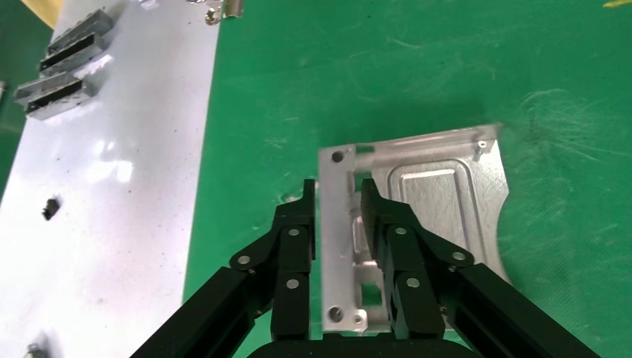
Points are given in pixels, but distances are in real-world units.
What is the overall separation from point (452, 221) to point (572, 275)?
0.064m

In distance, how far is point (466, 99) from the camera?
21.4 cm

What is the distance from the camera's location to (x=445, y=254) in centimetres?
10.8

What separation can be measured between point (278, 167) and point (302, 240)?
0.133 meters

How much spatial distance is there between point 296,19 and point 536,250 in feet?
0.824

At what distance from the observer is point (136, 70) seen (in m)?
0.467

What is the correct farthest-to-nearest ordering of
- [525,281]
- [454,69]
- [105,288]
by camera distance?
[105,288]
[454,69]
[525,281]

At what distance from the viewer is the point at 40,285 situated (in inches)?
18.35

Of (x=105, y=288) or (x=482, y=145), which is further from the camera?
(x=105, y=288)

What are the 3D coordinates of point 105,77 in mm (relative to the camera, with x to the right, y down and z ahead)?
(-318, -158, 483)

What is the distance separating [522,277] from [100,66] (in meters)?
0.592

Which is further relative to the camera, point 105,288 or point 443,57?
point 105,288

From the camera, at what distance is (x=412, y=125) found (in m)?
0.220

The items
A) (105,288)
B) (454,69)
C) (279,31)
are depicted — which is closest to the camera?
(454,69)

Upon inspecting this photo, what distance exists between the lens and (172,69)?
447mm

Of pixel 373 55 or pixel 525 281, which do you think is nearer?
pixel 525 281

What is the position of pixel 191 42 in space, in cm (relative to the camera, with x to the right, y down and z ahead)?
(-17.6, -19.6, 45.1)

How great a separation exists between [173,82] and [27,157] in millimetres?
311

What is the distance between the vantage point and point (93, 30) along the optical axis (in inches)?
19.65

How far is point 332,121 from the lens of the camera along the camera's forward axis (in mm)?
240

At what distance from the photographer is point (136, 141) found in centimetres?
43.9

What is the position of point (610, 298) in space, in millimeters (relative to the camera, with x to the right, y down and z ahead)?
(147, 58, 161)

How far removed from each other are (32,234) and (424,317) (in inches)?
24.56
